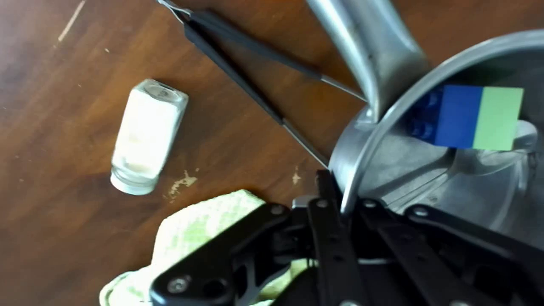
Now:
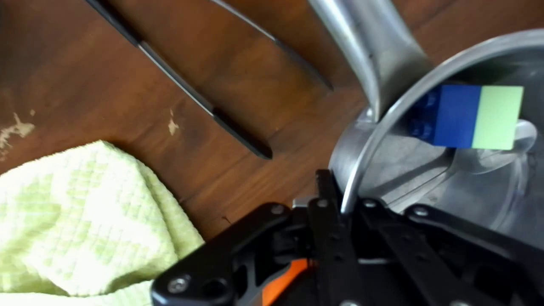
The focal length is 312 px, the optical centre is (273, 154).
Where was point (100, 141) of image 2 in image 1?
[242, 190]
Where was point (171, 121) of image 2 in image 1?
[295, 174]
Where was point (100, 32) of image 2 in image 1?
[252, 113]
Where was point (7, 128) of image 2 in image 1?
[178, 180]
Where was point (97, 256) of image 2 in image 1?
hidden
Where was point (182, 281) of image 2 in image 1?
on the gripper
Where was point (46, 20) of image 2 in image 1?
[216, 107]
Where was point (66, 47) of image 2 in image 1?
[227, 124]
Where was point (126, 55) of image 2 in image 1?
[268, 128]
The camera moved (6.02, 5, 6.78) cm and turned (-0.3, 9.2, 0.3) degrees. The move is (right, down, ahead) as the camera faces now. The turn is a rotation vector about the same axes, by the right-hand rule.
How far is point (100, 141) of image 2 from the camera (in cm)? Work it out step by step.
Same point in image 1: (242, 190)
Lens distortion: small
Without the rotation = (242, 190) rotated by (0.3, -9.2, -0.3) degrees = (190, 190)
Shift in x = 190 − 100 = 90 px
Pixels from centre = 190 − 273 = -83 px
Depth = (focal length × move right − pixels from centre × move ahead) / shift = (312 × 6.02 − (-83) × 6.78) / 90 = (1878.24 − (-562.74)) / 90 = 2440.98 / 90 = 27.1 cm
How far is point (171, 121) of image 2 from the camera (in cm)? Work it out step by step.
Same point in image 1: (295, 174)
Lens distortion: small
Without the rotation = (295, 174) rotated by (0.3, -9.2, -0.3) degrees = (245, 172)
Shift in x = 245 − 171 = 74 px
Pixels from centre = 245 − 273 = -28 px
Depth = (focal length × move right − pixels from centre × move ahead) / shift = (312 × 6.02 − (-28) × 6.78) / 74 = (1878.24 − (-189.84)) / 74 = 2068.08 / 74 = 27.9 cm
